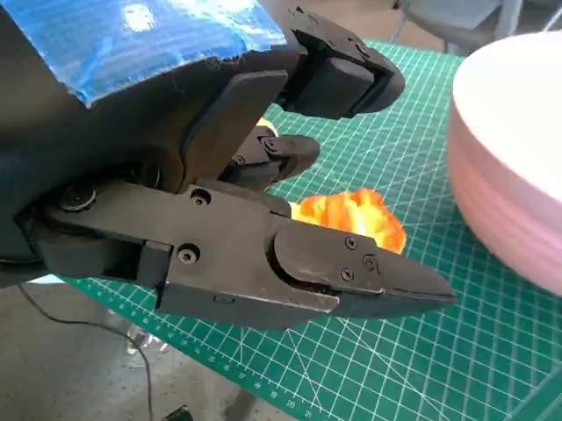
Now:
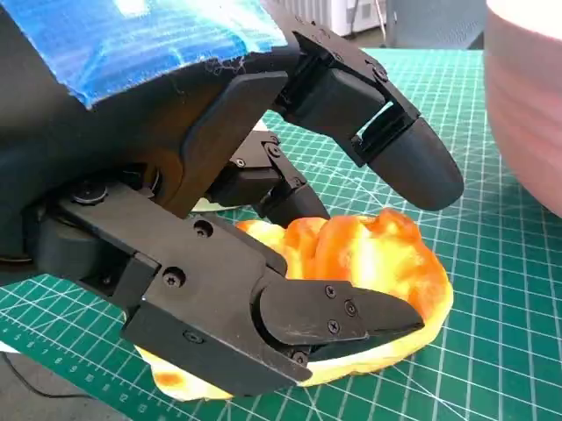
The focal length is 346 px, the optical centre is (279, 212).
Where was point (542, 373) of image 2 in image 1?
[442, 340]
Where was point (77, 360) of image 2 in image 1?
[137, 307]
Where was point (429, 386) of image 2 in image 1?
[371, 343]
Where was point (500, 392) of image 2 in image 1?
[413, 350]
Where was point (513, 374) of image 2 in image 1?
[424, 339]
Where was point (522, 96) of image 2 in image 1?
[460, 162]
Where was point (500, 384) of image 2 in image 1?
[415, 345]
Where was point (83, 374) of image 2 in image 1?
[143, 317]
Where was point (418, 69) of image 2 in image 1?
[415, 75]
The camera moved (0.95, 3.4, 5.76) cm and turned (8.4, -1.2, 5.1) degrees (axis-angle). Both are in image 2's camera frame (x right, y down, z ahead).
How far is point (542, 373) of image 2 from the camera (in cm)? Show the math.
Same point in image 1: (442, 340)
Lens distortion: small
Without the rotation = (442, 340) rotated by (-8.4, 1.2, -5.1) degrees = (476, 386)
Parallax in x = 476 - 542 = -66 px
Pixels from centre = 476 - 279 = 197 px
Depth = (focal length * move right - pixels from centre * move ahead) / parallax = (346 * 0.95 - 197 * 5.76) / (-66) = (328.7 - 1134.72) / (-66) = -806.02 / (-66) = 12.2 cm
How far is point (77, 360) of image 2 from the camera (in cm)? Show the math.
Same point in image 1: (137, 307)
Lens distortion: small
Without the rotation = (137, 307) rotated by (-8.4, 1.2, -5.1) degrees = (149, 376)
Parallax in x = 149 - 77 = 72 px
Pixels from centre = 149 - 279 = -130 px
Depth = (focal length * move right - pixels from centre * move ahead) / parallax = (346 * 0.95 - (-130) * 5.76) / 72 = (328.7 - (-748.8)) / 72 = 1077.5 / 72 = 15.0 cm
